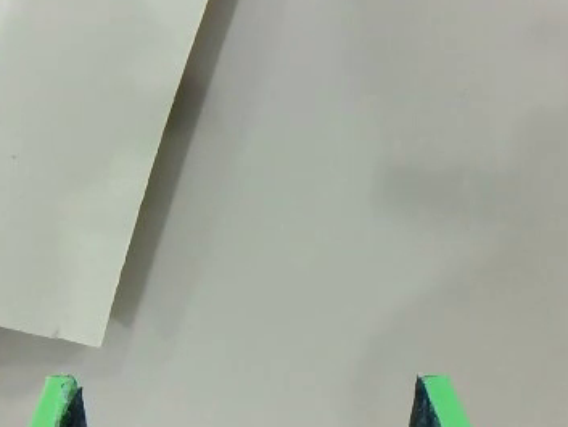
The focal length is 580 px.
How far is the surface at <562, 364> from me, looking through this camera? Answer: approx. 13.9 in
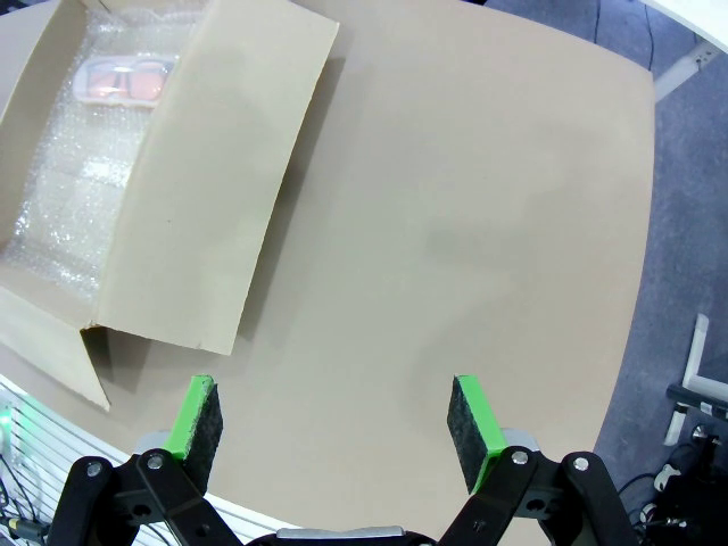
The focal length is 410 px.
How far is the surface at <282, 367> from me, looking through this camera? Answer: approx. 14.9 in
